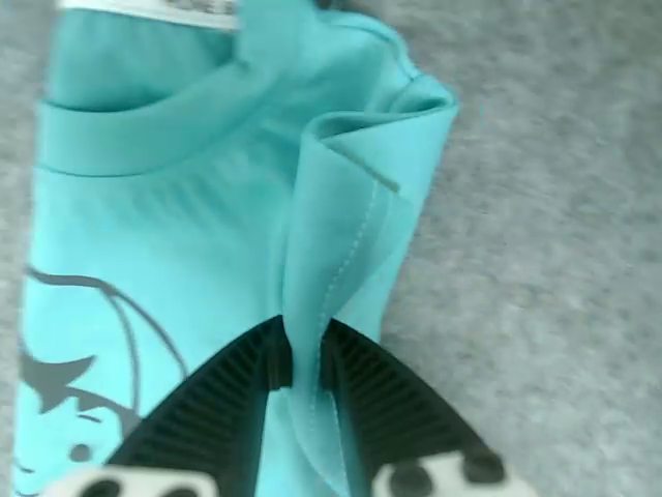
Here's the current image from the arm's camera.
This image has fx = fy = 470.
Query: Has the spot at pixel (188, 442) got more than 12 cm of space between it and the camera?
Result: No
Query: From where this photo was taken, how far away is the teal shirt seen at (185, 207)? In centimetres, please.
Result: Close to 15.5 cm.
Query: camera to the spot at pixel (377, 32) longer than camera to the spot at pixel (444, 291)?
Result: No
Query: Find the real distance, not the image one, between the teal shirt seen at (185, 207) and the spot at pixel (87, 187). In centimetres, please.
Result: That's roughly 3.2 cm.
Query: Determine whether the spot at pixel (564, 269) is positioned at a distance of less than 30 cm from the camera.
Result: Yes
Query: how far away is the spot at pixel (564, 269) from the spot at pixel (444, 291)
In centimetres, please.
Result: ~4.2 cm
